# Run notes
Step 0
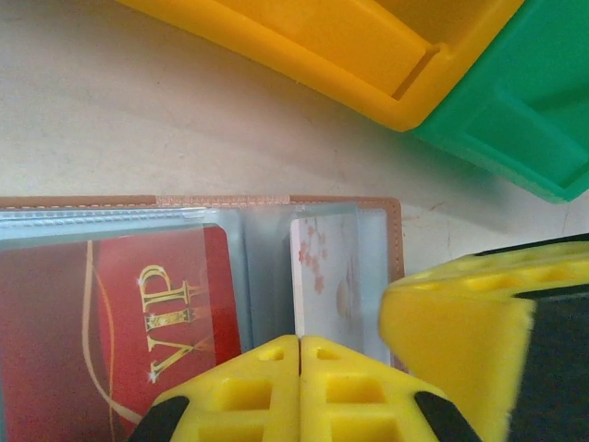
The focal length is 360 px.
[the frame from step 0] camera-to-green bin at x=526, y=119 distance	147 millimetres
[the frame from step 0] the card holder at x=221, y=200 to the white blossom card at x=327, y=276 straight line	44 millimetres
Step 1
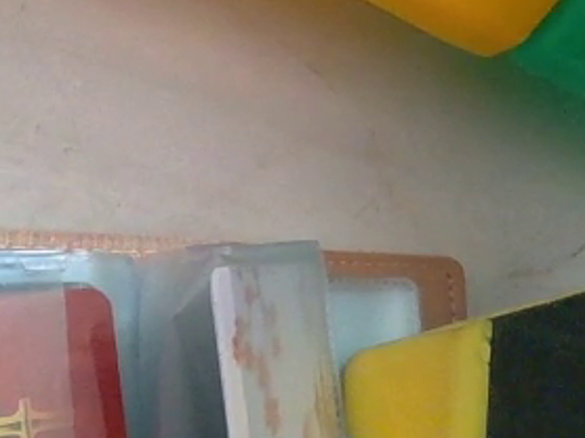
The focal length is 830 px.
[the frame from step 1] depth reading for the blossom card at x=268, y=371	107 millimetres
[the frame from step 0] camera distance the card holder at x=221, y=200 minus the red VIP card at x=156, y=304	21 millimetres
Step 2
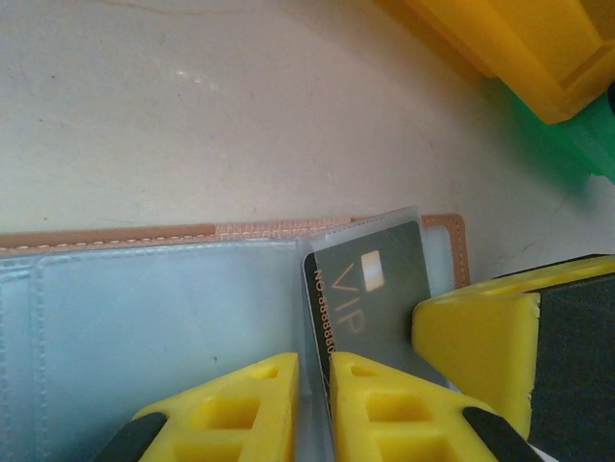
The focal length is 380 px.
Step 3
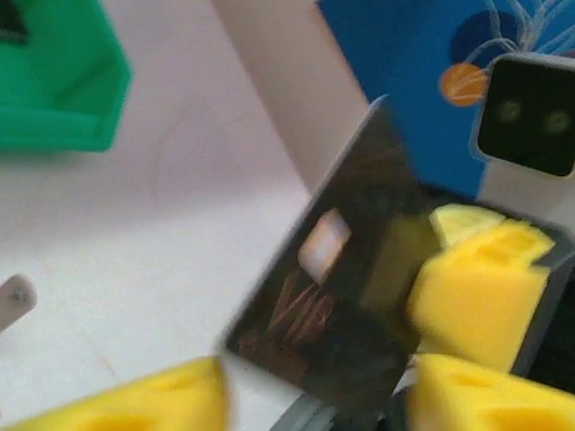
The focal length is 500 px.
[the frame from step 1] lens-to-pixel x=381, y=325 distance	159 millimetres
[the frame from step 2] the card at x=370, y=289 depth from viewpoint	114 millimetres
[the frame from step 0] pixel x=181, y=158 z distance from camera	115 millimetres
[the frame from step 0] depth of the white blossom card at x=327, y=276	125 millimetres
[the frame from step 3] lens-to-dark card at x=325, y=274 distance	97 millimetres
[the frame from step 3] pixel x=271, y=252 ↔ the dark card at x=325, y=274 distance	482 millimetres
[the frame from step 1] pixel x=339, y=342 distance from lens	153 millimetres
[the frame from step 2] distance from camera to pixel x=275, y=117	105 millimetres
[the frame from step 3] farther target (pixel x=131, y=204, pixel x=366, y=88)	Pixel x=366, y=88
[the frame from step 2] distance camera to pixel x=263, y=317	95 millimetres
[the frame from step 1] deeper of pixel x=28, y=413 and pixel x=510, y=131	Pixel x=510, y=131
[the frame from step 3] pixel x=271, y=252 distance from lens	578 millimetres
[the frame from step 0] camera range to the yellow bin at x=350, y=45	108 millimetres
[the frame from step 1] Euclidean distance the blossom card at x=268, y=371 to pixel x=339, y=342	48 millimetres
